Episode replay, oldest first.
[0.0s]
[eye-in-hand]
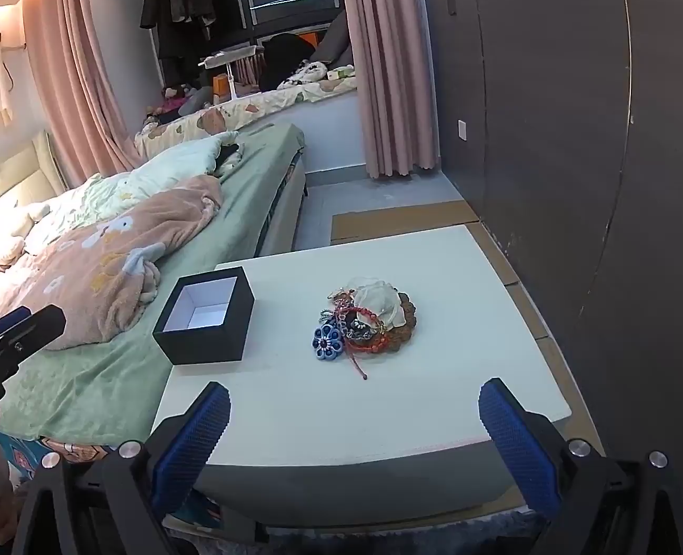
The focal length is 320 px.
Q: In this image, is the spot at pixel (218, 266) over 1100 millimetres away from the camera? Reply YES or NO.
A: NO
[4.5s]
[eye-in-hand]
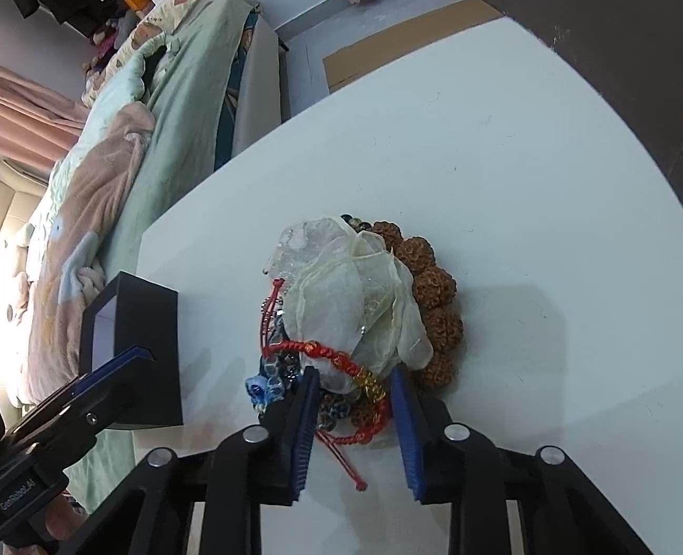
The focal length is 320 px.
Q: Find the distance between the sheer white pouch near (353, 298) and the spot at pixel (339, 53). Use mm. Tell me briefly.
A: Close to 1297 millimetres.
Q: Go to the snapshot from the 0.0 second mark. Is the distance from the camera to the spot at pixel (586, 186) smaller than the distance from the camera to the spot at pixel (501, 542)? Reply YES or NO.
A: NO
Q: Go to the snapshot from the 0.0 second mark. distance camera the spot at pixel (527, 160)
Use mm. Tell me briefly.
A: 836 millimetres.
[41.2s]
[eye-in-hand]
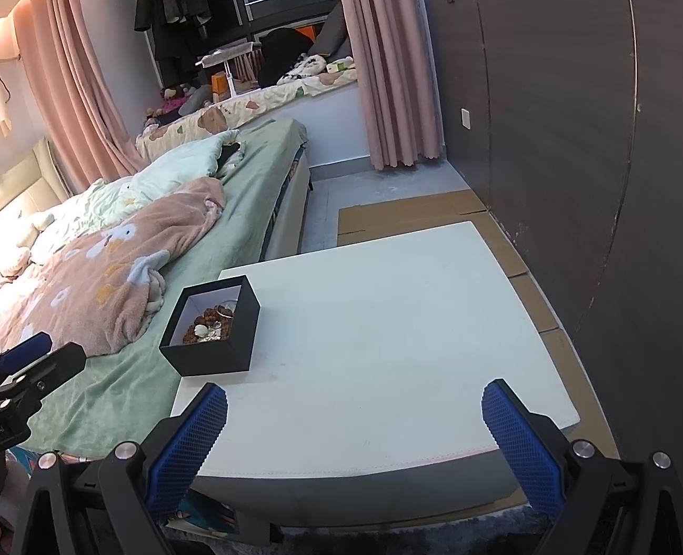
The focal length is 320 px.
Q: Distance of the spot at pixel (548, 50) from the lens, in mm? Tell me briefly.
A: Approximately 538 millimetres.
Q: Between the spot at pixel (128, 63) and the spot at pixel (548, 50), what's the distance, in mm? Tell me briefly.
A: Roughly 2686 millimetres in a straight line.
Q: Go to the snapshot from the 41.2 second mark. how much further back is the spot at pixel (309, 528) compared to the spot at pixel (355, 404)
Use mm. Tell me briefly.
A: It's 231 millimetres farther away.
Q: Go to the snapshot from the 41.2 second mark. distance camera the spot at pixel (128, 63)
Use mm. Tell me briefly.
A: That's 1676 millimetres.
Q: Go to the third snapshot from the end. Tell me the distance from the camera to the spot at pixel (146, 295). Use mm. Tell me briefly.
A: It's roughly 507 millimetres from the lens.
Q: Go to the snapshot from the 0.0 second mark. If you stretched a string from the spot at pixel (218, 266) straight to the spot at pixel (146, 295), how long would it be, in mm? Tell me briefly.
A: 148 millimetres
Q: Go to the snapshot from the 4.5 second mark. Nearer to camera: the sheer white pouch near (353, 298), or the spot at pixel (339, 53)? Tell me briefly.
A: the sheer white pouch near (353, 298)
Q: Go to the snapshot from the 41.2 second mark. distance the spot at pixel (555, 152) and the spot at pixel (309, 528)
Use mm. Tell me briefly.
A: Close to 1101 millimetres.
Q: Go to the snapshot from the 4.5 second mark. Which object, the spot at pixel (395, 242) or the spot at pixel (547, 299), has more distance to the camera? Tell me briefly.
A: I'd go with the spot at pixel (395, 242).
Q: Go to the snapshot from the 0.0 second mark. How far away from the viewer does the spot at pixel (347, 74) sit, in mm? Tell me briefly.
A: 1605 millimetres from the camera.
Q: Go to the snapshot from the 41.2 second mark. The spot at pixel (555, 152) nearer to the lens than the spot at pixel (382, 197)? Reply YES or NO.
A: YES
